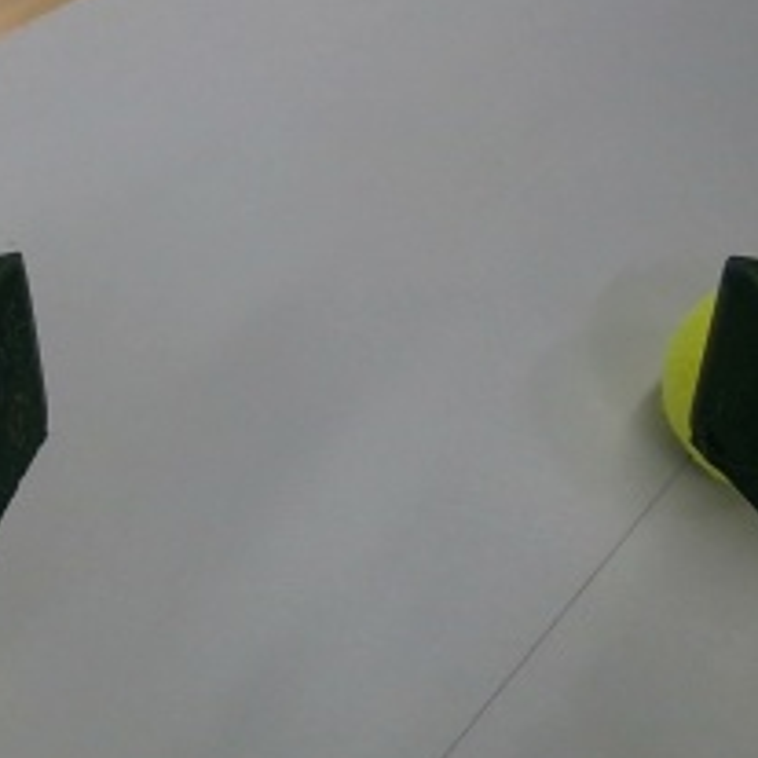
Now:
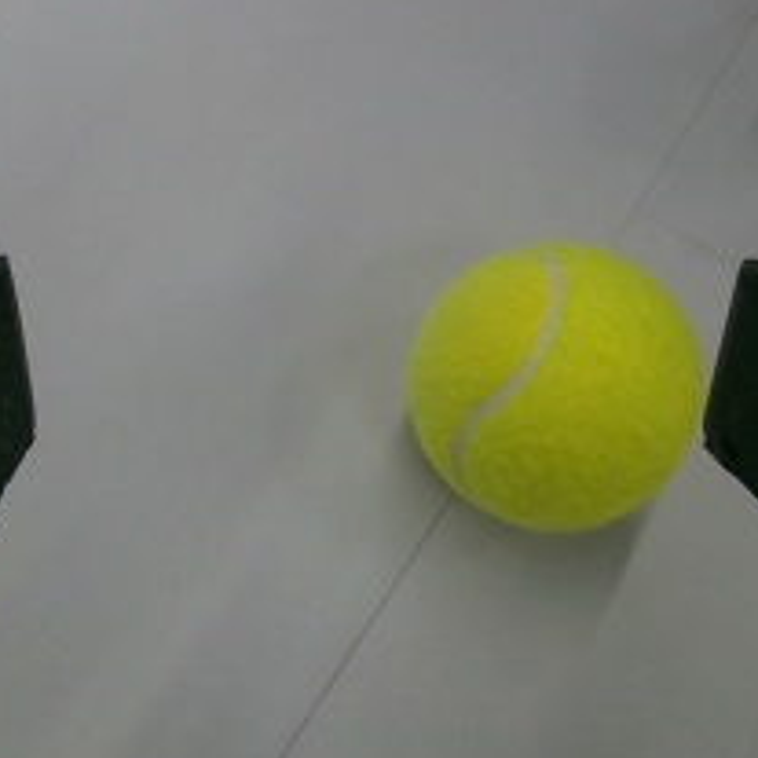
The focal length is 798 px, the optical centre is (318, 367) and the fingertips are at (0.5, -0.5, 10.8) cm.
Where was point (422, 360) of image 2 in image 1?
[674, 352]
